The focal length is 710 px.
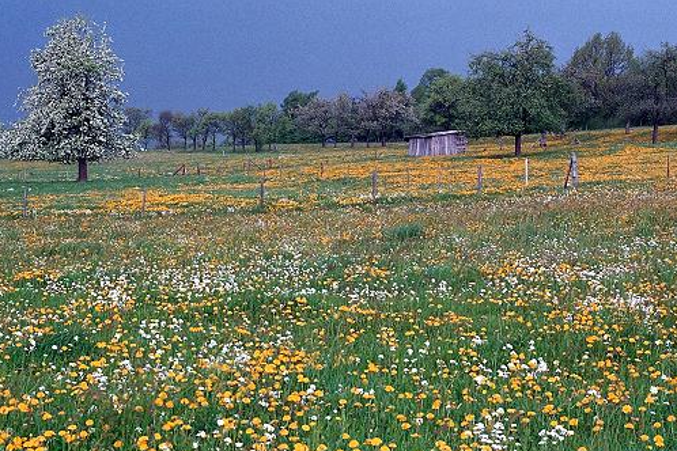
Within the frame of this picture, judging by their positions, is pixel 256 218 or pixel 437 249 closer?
pixel 437 249

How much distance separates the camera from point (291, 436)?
6153mm

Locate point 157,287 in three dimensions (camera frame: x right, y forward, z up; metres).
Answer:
(-3.39, 13.15, -1.16)

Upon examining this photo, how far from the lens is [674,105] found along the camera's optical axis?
79.2m

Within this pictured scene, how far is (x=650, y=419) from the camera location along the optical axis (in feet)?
21.5

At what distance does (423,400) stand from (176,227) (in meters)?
18.8

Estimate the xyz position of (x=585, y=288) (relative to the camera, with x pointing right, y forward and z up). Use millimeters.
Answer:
(4209, 12209, -1082)

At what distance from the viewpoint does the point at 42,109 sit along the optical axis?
56.9m

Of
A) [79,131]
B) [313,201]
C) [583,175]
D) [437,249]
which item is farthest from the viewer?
[79,131]

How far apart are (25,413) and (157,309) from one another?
476 cm

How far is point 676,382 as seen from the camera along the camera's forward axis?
7.26m

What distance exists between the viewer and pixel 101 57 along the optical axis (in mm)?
58718

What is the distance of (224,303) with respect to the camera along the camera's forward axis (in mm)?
11776

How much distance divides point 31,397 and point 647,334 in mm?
7551

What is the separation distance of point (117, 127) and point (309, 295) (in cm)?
5117

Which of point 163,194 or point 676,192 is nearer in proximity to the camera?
point 676,192

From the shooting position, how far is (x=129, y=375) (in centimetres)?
769

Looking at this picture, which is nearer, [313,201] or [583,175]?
[313,201]

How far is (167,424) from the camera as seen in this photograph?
5987 mm

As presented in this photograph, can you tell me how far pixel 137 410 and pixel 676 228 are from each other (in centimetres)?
1593

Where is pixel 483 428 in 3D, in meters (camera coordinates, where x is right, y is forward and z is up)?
(1.25, 6.11, -1.75)

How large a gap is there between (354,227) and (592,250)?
8.29 metres

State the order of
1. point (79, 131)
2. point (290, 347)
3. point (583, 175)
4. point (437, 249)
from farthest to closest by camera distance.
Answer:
point (79, 131) > point (583, 175) > point (437, 249) > point (290, 347)
